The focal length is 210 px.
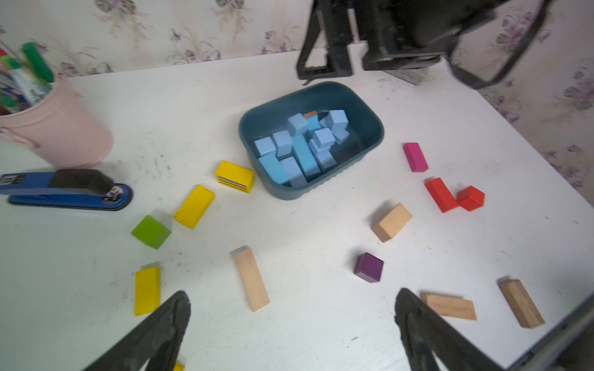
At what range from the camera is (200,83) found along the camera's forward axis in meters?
0.456

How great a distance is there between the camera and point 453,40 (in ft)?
0.468

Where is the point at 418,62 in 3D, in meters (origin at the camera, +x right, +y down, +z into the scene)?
(0.098, -0.089, 0.164)

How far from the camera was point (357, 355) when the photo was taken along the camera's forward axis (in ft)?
0.909

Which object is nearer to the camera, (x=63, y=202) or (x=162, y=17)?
(x=63, y=202)

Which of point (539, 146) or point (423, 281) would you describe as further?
point (539, 146)

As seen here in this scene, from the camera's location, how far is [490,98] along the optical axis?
0.631 m

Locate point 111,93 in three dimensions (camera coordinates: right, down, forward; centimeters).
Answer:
(-36.2, -16.6, 41.4)

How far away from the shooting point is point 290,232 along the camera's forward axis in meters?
0.337

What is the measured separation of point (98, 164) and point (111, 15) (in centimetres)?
27.5

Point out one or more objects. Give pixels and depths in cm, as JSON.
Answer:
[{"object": "plain wood block", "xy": [252, 279], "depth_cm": 28.8}, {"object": "dark blue stapler", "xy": [63, 191], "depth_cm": 27.7}, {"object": "teal bin", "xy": [369, 116], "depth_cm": 40.1}]

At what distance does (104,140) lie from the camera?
34.6 centimetres

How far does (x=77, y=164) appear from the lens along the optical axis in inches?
12.73

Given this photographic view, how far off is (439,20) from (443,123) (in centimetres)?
46.4

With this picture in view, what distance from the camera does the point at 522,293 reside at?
0.328 metres

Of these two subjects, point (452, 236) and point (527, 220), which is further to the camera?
point (527, 220)

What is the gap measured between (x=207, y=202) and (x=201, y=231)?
42mm

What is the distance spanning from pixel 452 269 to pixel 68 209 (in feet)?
1.989
